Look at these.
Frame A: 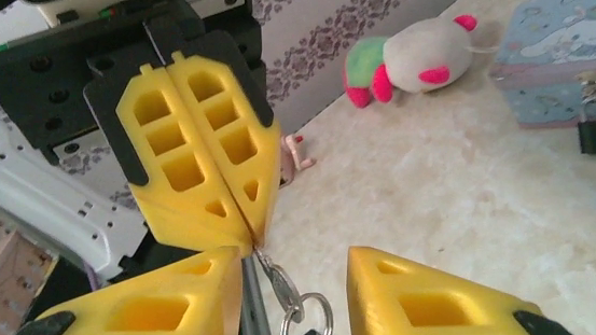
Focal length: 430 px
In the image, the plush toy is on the right.
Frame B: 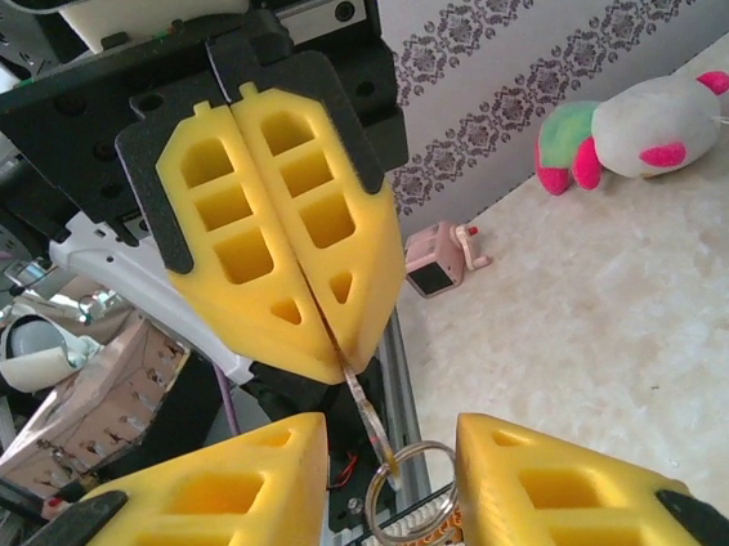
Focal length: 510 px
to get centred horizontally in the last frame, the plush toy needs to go left.
